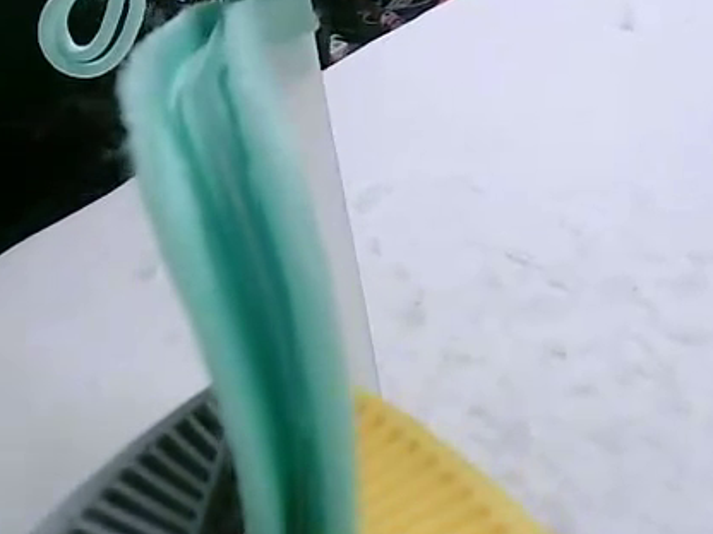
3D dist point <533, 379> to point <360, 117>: 251 mm.
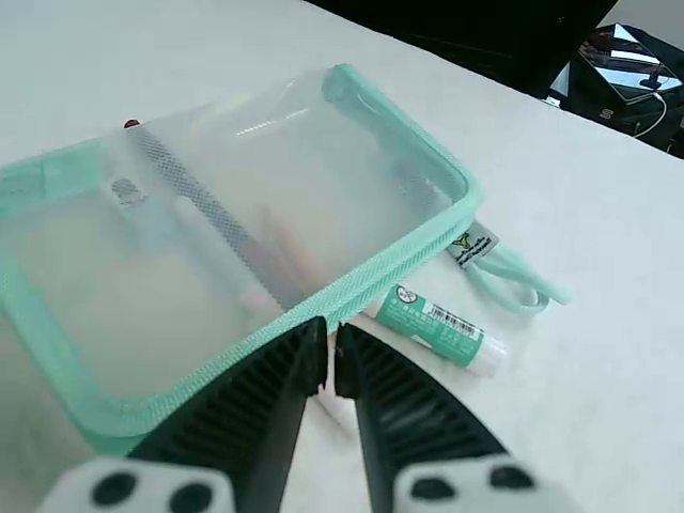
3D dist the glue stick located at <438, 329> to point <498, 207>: 131 mm.
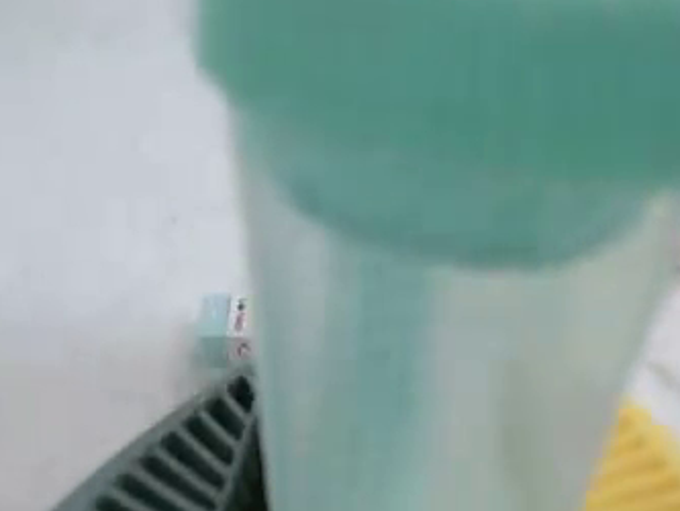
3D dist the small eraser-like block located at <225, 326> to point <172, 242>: 47 mm.
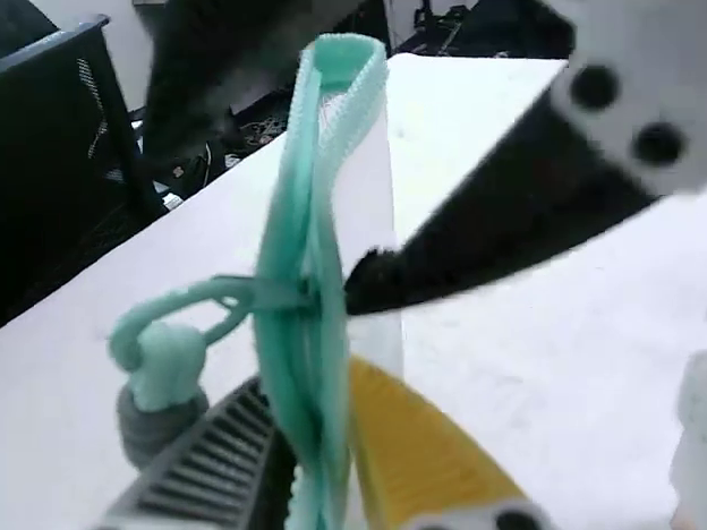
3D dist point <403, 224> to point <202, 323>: 190 mm.
